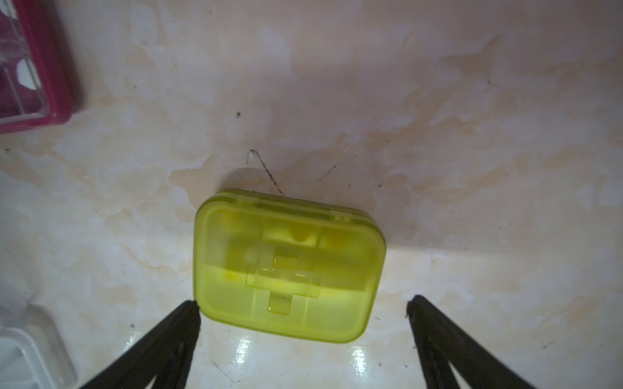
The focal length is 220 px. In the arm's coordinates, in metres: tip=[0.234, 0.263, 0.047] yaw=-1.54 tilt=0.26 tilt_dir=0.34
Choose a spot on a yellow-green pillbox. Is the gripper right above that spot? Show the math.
Yellow-green pillbox: at (290, 266)
Where the gripper would land: (310, 283)
Error right in the image ≈ -0.011 m
Error up in the image ≈ 0.009 m
Image right, in the arm's axes = (cos(yaw), sin(yaw)) = (cos(-1.54), sin(-1.54)) = (0.031, -1.000)
Image up, in the arm's axes = (-sin(yaw), cos(yaw)) = (1.000, 0.031)
Move = error right × image right + error up × image up = -0.011 × (0.031, -1.000) + 0.009 × (1.000, 0.031) = (0.009, 0.011) m
New position = tip + move = (0.234, 0.263) + (0.009, 0.011) = (0.243, 0.274) m
Length of the move = √(0.009² + 0.011²) = 0.014 m
Lined up (within 0.02 m)? 0.014 < 0.02, so yes
